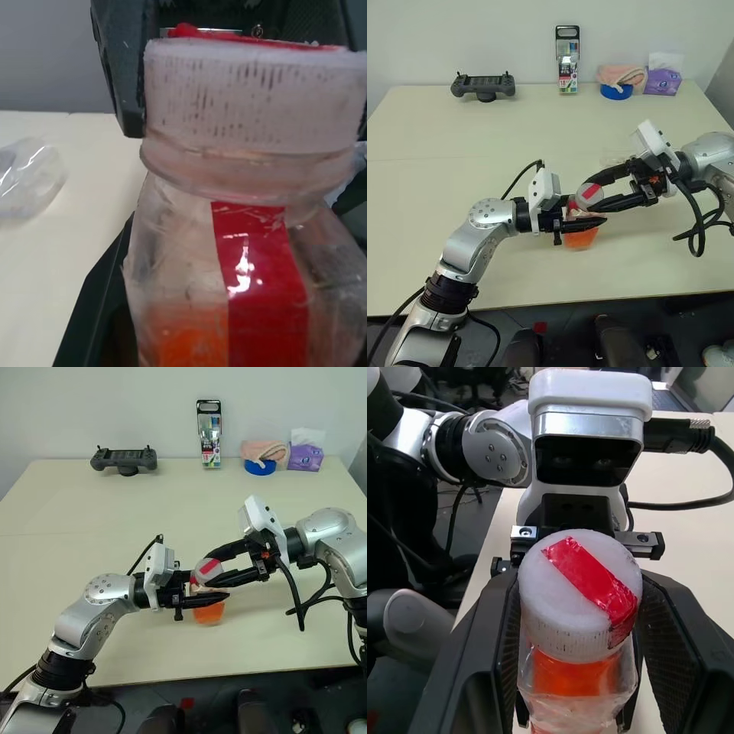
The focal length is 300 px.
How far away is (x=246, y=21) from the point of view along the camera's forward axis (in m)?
0.101

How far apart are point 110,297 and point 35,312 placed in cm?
20.2

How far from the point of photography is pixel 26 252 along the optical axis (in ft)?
0.911

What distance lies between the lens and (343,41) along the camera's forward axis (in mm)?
65

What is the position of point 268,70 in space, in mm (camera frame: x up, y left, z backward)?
(20, -15, -54)

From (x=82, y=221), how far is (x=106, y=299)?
0.266m

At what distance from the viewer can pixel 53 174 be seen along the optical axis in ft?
1.246

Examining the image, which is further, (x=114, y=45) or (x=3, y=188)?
(x=3, y=188)

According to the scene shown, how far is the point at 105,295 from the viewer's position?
0.062m

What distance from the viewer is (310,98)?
5.5 cm

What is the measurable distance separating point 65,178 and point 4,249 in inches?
4.83

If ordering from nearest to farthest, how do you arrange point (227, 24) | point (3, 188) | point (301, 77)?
point (301, 77) < point (227, 24) < point (3, 188)

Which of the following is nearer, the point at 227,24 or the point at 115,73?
the point at 115,73

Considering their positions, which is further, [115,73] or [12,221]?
[12,221]

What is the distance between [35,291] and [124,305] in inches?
8.58

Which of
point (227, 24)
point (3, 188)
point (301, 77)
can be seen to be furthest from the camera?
point (3, 188)

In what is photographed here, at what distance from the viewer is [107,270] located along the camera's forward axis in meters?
0.068

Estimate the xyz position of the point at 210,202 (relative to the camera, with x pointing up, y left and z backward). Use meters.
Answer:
(-0.004, -0.005, -0.060)

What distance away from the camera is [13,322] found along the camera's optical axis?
0.217 meters

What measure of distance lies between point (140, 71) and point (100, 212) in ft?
0.926

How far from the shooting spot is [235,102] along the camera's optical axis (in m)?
0.055

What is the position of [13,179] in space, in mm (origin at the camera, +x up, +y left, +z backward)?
(4, 180, -323)
